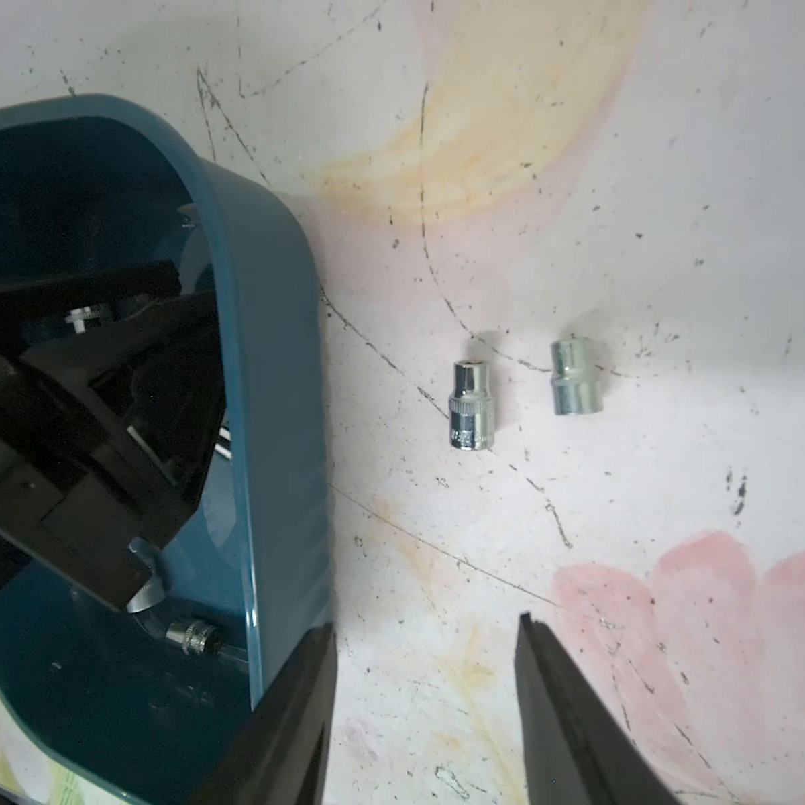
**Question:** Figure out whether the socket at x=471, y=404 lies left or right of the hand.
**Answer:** Going by the photo, right.

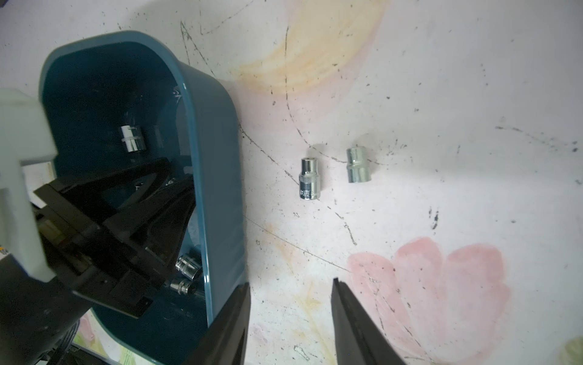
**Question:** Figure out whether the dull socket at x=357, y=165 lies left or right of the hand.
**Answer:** Going by the photo, right.

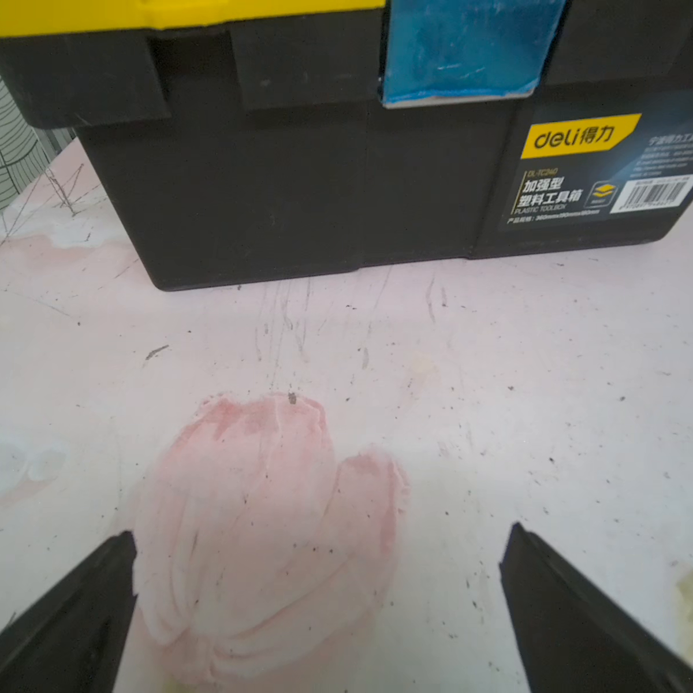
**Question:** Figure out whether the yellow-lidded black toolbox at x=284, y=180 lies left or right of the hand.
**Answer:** Going by the photo, left.

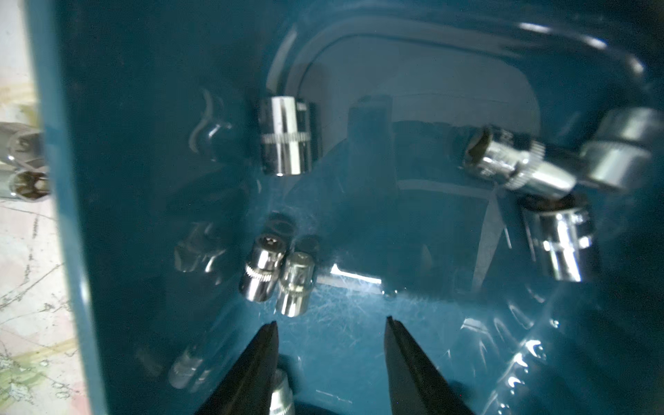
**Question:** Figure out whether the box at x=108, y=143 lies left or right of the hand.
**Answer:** Going by the photo, left.

